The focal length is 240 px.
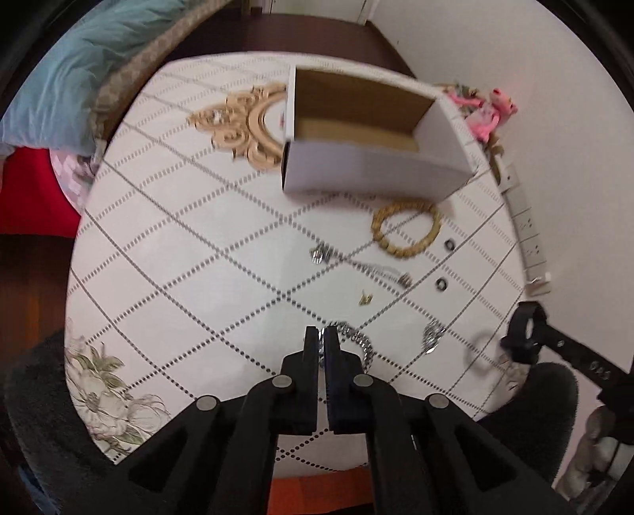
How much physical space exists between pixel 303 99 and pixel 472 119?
748 mm

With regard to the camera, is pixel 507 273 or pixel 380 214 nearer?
pixel 380 214

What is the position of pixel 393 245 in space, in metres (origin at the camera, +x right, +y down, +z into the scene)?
(0.073, -0.024, 0.228)

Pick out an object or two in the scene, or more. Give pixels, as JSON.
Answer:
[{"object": "chain bracelet", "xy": [357, 341]}]

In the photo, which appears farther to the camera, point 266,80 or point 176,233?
point 266,80

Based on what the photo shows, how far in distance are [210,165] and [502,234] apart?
38.4cm

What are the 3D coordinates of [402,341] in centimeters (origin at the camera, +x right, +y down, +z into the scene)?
(7.7, 6.6, 20.6)

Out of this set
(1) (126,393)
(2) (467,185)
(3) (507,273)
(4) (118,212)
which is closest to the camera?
(1) (126,393)

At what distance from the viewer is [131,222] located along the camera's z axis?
0.597 feet

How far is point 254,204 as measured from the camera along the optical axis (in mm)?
212

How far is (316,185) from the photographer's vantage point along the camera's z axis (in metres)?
0.216

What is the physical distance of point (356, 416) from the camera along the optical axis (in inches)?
2.42

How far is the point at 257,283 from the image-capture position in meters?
0.195

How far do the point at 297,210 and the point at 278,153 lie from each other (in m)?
0.073

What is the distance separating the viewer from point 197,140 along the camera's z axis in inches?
8.58

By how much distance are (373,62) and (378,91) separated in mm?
1434

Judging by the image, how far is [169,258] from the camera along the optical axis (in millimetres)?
183

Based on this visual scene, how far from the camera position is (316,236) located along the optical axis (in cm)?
21.5
